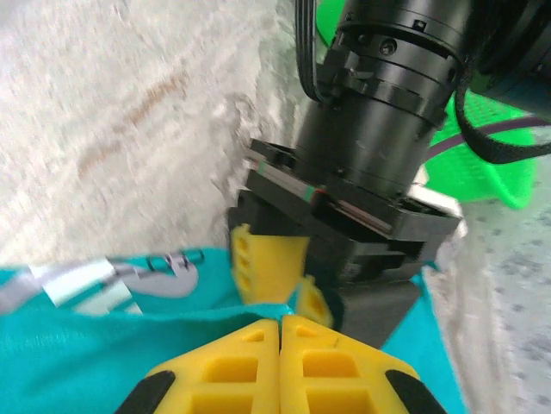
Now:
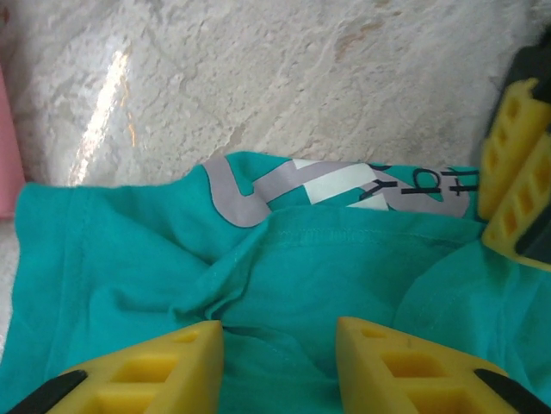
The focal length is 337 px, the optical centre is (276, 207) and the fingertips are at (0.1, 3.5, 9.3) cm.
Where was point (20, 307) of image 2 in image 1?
out of view
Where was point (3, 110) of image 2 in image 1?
out of view
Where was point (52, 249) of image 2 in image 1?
out of view
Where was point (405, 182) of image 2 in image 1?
[141, 266]
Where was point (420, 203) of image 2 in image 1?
[158, 285]
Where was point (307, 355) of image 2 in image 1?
out of view
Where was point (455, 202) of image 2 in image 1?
[186, 277]
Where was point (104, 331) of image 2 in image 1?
out of view
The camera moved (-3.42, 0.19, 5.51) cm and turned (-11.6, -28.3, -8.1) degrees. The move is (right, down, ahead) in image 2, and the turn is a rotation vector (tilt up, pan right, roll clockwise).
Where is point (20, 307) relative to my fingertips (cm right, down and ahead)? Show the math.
In image 1: out of view, so can't triangulate
Estimated depth ≈ 11.7 cm
Right of the camera = (x - centre x) * depth / focal length = (20 - 276) * 11.7 / 337 = -8.9 cm
Down from the camera = (y - centre y) * depth / focal length = (307 - 207) * 11.7 / 337 = 3.5 cm
Offset = (right, down, depth) - fingertips = (-8.9, 3.5, 11.7) - (0.1, 3.5, 9.3) = (-9.0, 0.0, 2.4) cm
Is that point where the fingertips would close? no
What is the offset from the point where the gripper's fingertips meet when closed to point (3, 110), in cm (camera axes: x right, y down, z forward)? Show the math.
In image 1: out of view, so can't triangulate
Estimated depth ≈ 12.2 cm
Right of the camera = (x - centre x) * depth / focal length = (3 - 276) * 12.2 / 337 = -9.9 cm
Down from the camera = (y - centre y) * depth / focal length = (110 - 207) * 12.2 / 337 = -3.5 cm
Offset = (right, down, depth) - fingertips = (-9.9, -3.5, 12.2) - (0.1, 3.5, 9.3) = (-10.0, -7.0, 2.9) cm
Is that point where the fingertips would close? no
